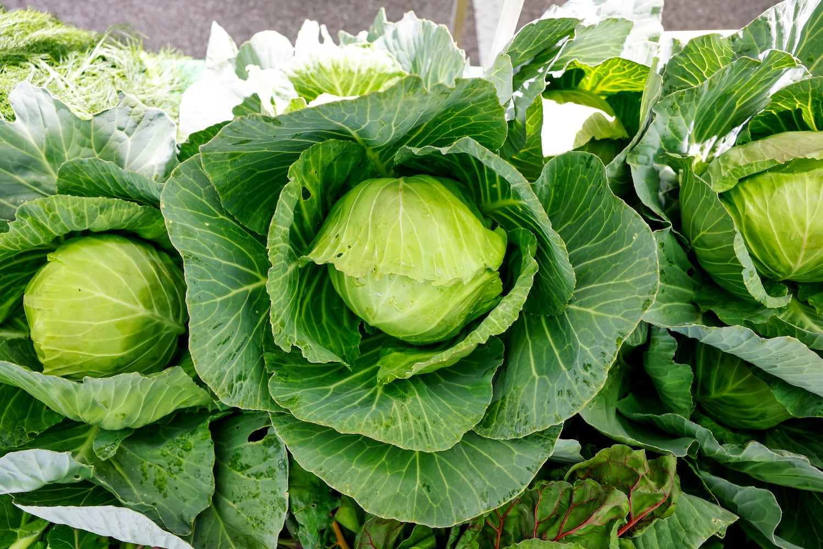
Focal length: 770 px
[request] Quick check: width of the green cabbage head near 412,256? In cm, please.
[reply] Around 17.1 cm.
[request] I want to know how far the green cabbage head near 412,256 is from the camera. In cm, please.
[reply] Around 67.2 cm.
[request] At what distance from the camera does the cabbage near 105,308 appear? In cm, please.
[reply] Around 74.9 cm.
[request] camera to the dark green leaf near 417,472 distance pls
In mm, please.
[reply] Around 741 mm.
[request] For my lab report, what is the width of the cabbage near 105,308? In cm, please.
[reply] Around 15.5 cm.
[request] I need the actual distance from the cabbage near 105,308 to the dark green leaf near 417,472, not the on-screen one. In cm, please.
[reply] Around 34.2 cm.
